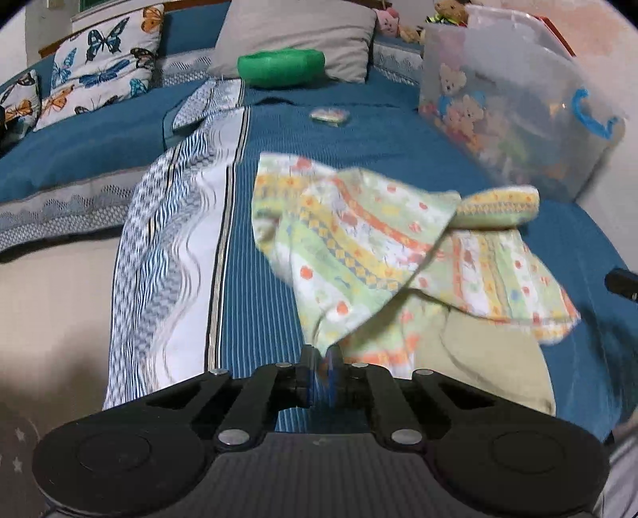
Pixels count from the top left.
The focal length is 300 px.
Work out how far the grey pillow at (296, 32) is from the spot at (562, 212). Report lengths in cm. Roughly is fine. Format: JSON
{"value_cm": 101}
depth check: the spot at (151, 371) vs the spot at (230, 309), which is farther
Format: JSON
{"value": "spot at (230, 309)"}
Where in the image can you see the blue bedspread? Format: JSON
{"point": [358, 140]}
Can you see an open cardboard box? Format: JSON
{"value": false}
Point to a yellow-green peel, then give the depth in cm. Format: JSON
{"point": null, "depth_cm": null}
